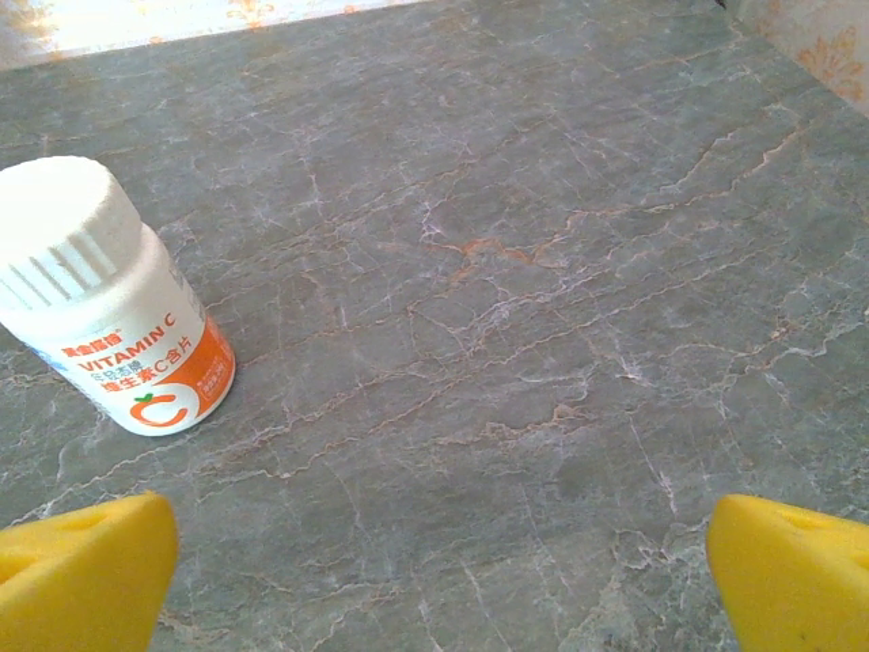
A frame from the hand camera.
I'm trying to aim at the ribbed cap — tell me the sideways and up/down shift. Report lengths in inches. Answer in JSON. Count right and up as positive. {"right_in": -3.3, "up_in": 1.6}
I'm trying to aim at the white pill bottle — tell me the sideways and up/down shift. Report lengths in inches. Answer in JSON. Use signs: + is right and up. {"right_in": -3.4, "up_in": 0.9}
